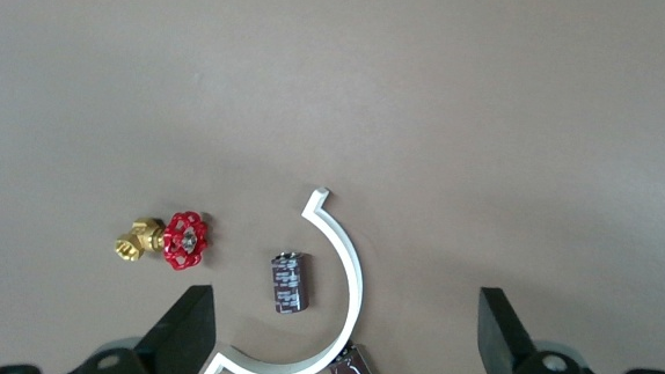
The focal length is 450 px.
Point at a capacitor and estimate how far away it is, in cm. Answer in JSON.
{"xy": [289, 281], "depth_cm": 38.8}
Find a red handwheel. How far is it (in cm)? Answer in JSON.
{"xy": [169, 240], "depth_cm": 38.3}
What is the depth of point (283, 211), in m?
0.416
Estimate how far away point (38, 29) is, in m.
0.457
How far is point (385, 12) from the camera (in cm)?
40.5
